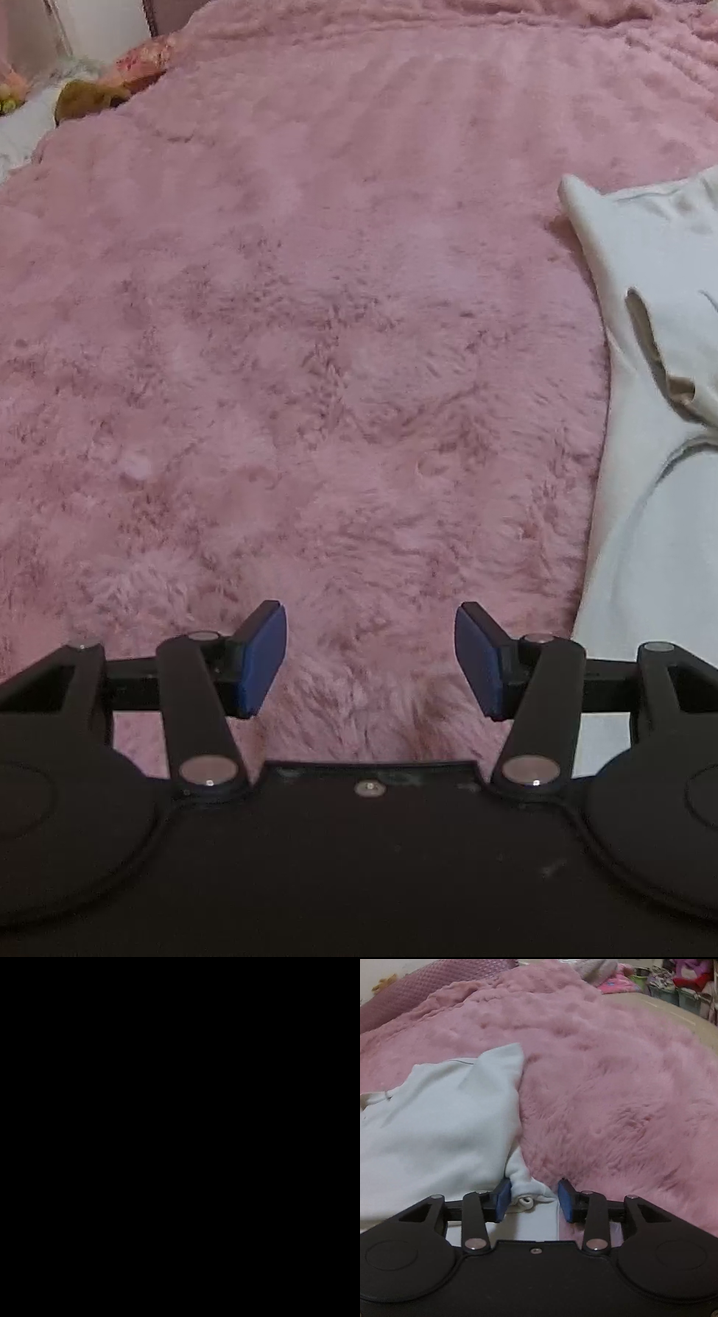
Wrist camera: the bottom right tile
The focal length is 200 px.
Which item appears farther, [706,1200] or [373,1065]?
[373,1065]

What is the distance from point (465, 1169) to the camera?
0.13 m

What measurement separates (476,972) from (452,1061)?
1.65 meters

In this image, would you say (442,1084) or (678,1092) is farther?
(442,1084)

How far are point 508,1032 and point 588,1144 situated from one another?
11.79 inches

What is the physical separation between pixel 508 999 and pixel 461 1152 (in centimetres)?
65.0

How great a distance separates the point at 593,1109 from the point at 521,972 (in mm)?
1029

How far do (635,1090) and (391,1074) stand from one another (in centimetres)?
51.5

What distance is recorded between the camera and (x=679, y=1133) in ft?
0.37

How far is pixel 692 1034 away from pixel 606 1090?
0.24 m

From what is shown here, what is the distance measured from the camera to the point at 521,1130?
0.499 ft

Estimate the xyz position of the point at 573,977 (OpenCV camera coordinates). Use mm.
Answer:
(136, -629, 616)

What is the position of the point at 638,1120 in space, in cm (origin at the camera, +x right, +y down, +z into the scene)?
(6.8, -1.2, 12.8)

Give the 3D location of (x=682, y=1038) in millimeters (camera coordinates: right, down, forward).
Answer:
(212, -148, 220)

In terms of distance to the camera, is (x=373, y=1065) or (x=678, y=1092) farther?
(x=373, y=1065)

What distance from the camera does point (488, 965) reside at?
1.25 m

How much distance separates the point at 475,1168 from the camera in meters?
0.13

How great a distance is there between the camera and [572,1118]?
14.6 cm

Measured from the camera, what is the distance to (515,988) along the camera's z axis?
2.337 ft

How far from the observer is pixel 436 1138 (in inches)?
6.38

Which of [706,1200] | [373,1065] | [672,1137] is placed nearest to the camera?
[706,1200]

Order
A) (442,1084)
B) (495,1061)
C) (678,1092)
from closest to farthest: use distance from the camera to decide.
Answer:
1. (678,1092)
2. (495,1061)
3. (442,1084)

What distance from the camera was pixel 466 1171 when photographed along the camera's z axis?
0.423 feet
